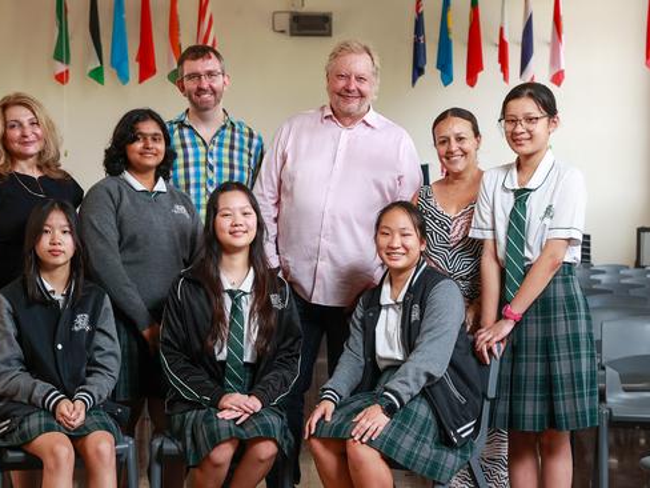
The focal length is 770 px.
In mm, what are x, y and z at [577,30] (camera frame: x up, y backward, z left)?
(3393, -12383, -3998)

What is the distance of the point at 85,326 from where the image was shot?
98.8 inches

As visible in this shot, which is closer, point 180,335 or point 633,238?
point 180,335

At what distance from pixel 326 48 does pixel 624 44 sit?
4707 mm

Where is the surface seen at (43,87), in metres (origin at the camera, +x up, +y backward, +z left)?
(2.49, -11.94, 4.47)

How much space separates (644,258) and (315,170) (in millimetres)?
10695

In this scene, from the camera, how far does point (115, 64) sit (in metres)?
11.5

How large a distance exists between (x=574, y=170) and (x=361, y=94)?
75cm

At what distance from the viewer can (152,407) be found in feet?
9.13

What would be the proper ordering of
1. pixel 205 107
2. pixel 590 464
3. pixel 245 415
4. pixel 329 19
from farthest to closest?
pixel 329 19 > pixel 590 464 > pixel 205 107 > pixel 245 415

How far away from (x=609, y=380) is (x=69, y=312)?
7.31 ft

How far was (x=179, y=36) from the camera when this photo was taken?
11716 millimetres

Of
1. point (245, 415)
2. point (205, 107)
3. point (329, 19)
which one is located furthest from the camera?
point (329, 19)

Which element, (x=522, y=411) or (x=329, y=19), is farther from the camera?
(x=329, y=19)

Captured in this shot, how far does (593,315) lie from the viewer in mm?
3793

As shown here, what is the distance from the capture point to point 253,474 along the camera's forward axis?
7.76 ft

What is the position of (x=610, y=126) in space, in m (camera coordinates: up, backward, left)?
(1.88, -12.50, -4.56)

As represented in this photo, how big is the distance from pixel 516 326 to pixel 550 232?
328 millimetres

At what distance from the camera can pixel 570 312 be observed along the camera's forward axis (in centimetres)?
254

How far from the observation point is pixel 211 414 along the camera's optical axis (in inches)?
93.5

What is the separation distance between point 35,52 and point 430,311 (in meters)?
11.2

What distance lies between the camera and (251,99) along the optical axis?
12.1 m
